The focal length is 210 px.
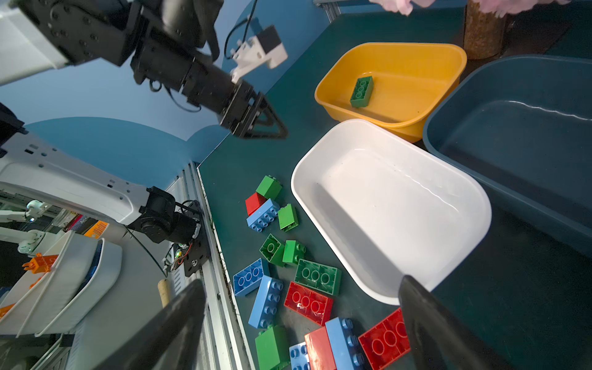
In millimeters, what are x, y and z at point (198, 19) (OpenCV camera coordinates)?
(-113, -159, 235)

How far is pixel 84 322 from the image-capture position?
23.54 inches

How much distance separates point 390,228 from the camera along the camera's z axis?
296 mm

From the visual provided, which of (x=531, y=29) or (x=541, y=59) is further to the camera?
(x=531, y=29)

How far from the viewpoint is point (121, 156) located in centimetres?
65.8

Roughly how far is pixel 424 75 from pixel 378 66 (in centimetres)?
10.0

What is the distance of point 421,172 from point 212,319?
1.379ft

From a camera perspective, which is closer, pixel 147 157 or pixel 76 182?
pixel 76 182

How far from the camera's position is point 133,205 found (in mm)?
389

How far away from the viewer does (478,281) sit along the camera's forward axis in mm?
224

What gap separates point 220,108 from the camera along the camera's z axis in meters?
0.294

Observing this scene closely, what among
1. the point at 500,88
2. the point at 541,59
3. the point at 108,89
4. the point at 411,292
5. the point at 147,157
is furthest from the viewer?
the point at 147,157

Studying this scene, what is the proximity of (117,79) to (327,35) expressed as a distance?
2.097ft

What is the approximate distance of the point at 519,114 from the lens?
278 millimetres

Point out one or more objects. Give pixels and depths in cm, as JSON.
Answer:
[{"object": "orange label", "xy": [99, 228], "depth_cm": 71.2}]

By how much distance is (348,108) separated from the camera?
45.8 centimetres

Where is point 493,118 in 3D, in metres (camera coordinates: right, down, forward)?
(0.276, -0.066, 0.292)

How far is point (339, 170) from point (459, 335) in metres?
0.332
